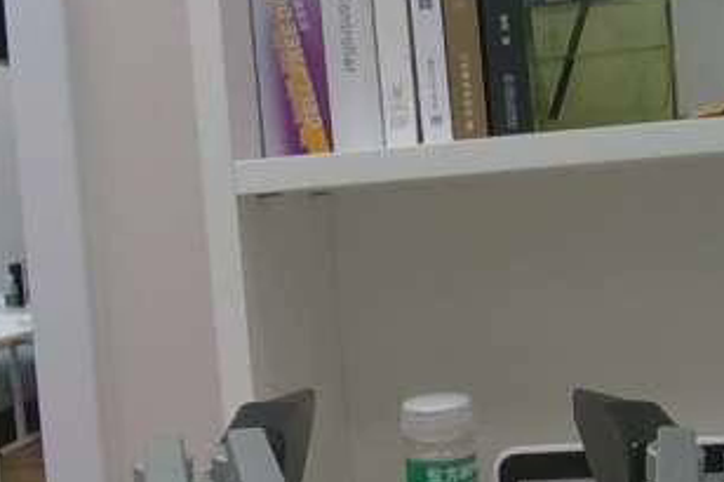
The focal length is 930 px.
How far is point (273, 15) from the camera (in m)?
0.55
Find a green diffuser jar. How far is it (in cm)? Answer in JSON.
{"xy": [619, 76], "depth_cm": 57.9}
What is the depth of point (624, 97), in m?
0.58
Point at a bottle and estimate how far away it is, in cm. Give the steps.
Location: (436, 419)
Edges: (406, 449), (472, 445)
Size in pixels = √((472 − 406)² + (449 − 445)²) = 66 px
Real size ≈ 3.6 cm
Depth = focal length × real size / size in pixels = 930 × 3.6 / 66 = 50.7 cm
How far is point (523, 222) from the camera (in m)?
0.71
